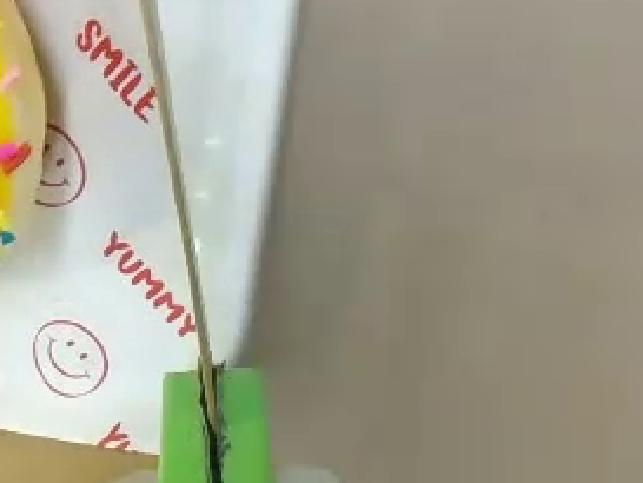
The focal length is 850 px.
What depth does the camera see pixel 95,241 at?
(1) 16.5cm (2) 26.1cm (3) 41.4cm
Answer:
(1) 16.5cm
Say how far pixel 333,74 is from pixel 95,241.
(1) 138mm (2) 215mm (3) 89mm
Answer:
(1) 138mm
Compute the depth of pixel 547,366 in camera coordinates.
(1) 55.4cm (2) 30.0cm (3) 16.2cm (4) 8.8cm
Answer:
(2) 30.0cm
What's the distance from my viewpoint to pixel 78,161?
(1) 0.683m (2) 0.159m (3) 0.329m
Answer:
(2) 0.159m
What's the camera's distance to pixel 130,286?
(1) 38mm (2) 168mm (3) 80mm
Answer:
(2) 168mm
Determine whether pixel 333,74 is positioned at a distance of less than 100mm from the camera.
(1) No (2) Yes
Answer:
(1) No
